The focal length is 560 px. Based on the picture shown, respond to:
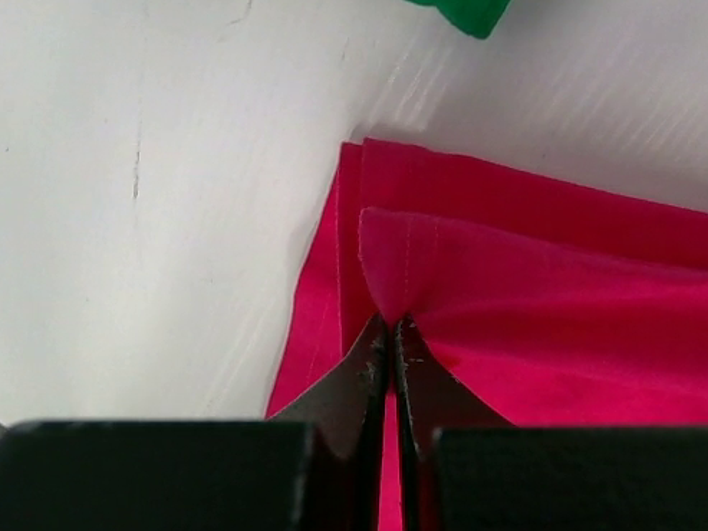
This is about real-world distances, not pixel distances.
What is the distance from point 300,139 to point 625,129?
0.360 feet

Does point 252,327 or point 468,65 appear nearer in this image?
point 468,65

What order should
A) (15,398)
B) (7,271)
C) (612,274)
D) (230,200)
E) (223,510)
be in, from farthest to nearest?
(15,398) → (7,271) → (230,200) → (612,274) → (223,510)

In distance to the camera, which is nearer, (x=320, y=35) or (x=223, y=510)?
(x=223, y=510)

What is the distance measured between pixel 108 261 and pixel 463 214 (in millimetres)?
173

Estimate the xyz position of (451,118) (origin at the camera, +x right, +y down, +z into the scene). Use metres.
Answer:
(0.032, -0.048, 0.181)

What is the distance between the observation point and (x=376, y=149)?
7.47 inches

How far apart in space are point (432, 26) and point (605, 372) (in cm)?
12.2

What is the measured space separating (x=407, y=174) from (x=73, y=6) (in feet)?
0.482

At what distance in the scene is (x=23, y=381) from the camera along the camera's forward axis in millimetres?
332

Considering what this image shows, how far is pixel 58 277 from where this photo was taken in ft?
0.936

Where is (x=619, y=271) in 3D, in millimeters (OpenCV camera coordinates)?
(78, 2, 160)

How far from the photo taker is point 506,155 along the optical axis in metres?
0.179

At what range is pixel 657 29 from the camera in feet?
0.490

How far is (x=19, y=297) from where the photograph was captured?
0.995 ft

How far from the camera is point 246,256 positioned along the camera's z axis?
23.5 cm

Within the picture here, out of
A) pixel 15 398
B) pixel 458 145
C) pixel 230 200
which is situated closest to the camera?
pixel 458 145

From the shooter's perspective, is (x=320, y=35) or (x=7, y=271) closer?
(x=320, y=35)

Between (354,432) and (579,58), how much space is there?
0.136m

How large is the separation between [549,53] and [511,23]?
0.047 ft

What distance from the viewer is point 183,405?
28.7cm

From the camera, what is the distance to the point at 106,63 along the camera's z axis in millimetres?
225

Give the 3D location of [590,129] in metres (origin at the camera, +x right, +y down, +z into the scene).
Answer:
(0.072, -0.042, 0.166)
